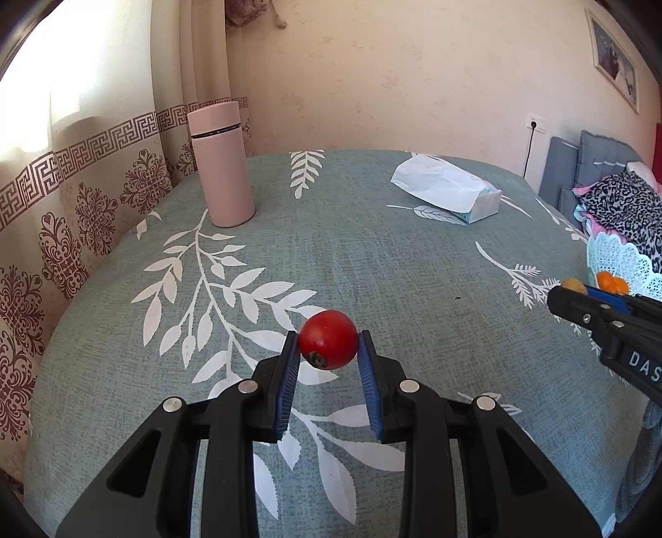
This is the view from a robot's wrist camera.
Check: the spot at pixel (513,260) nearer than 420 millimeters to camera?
yes
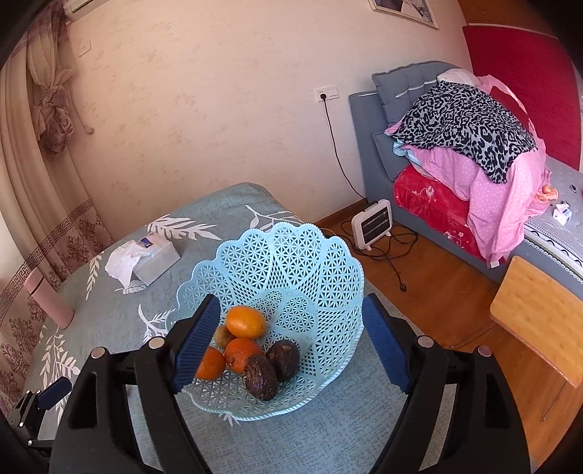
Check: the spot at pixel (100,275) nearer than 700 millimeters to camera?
yes
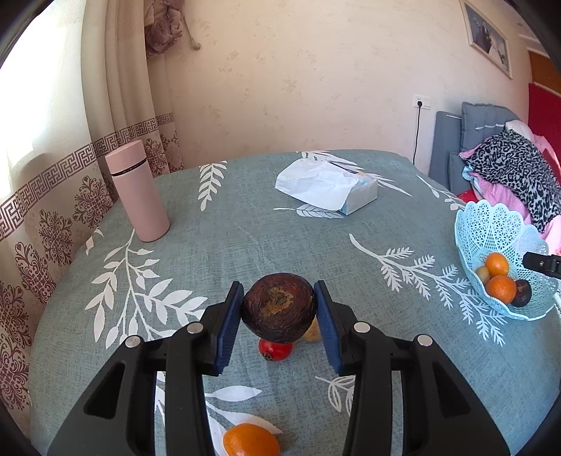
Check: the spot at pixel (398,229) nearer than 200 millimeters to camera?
no
